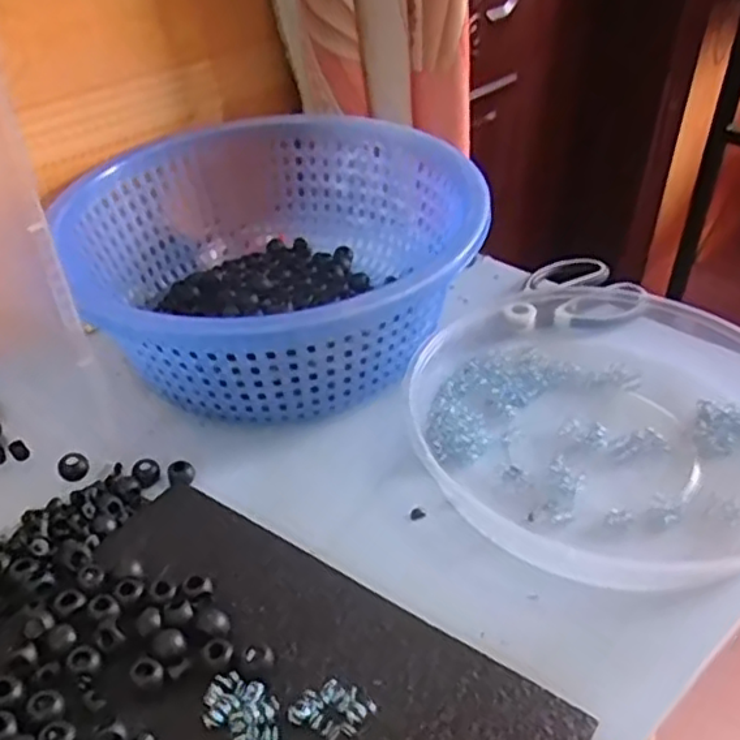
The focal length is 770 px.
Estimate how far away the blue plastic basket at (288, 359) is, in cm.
51.9
